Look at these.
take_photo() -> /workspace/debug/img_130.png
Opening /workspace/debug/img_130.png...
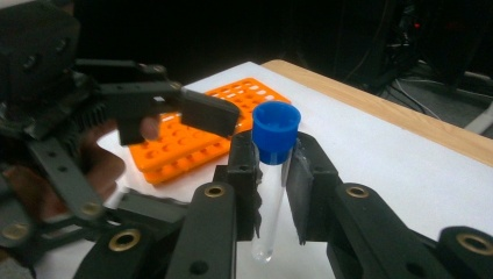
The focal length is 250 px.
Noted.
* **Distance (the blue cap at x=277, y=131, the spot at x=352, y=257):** 3.8 centimeters
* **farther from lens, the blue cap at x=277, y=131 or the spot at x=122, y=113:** the spot at x=122, y=113
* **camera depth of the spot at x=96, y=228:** 10.0 centimeters
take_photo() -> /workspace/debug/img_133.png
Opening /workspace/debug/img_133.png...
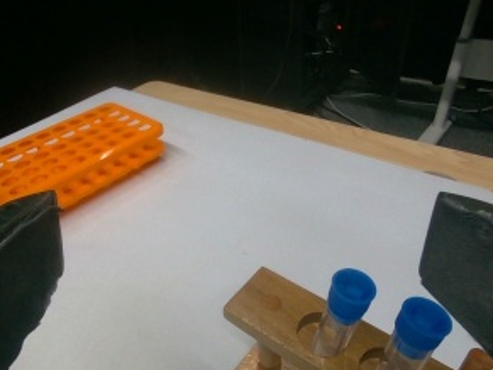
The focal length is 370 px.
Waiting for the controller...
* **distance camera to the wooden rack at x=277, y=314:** 18.1 centimeters
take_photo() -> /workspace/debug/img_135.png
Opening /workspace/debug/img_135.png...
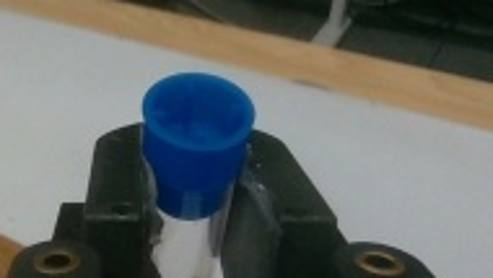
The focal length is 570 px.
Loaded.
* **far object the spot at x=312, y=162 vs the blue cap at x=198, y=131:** the spot at x=312, y=162
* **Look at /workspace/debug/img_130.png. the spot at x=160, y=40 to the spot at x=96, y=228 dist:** 111.2 centimeters
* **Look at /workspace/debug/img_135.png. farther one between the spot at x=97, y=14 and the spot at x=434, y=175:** the spot at x=97, y=14
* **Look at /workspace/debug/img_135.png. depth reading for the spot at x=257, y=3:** 200.1 centimeters
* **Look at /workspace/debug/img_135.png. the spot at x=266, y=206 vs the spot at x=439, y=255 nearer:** the spot at x=266, y=206
